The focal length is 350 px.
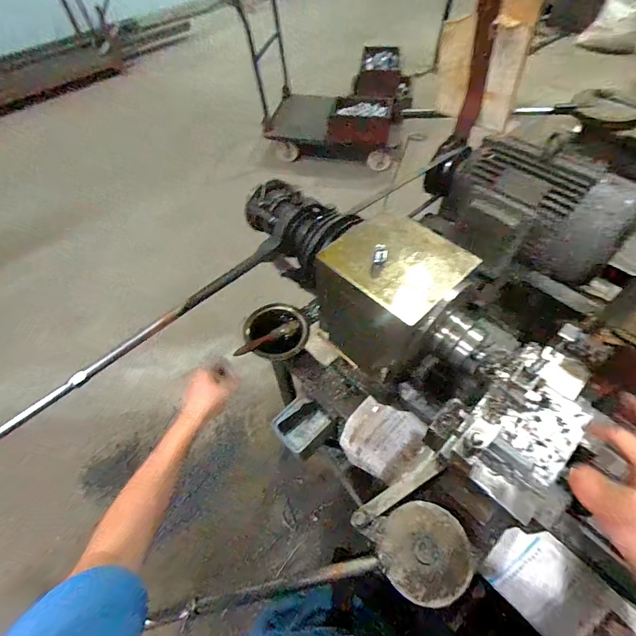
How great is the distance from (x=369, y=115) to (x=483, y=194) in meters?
2.03

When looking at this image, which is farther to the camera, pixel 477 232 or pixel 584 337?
pixel 477 232

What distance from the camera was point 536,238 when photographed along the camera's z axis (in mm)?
612

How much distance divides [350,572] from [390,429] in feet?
0.86

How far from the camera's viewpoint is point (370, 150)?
8.073 feet

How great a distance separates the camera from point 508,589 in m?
0.52

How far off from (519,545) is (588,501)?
0.29m

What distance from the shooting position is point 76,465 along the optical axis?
1.990 ft

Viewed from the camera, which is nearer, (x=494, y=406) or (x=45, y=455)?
(x=494, y=406)

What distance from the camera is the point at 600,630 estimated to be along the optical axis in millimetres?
476

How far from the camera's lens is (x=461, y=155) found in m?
0.74

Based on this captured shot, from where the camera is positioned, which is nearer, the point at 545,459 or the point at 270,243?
the point at 545,459

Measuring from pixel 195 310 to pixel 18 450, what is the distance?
12.82 inches

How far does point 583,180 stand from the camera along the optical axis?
1.989ft

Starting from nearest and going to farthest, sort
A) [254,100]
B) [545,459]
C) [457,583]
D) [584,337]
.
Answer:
[457,583]
[545,459]
[584,337]
[254,100]

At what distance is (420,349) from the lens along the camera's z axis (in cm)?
59.1

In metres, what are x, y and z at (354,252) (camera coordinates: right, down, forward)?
(0.053, -0.095, 0.514)

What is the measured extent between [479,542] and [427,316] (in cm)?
27.8

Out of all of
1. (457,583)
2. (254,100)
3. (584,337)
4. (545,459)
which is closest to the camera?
(457,583)

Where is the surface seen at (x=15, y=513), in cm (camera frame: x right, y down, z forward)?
(-48.0, 31.0, 56.2)

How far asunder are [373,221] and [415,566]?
449 mm

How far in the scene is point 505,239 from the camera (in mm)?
615

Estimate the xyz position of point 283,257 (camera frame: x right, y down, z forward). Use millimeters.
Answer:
(-61, -108, 634)
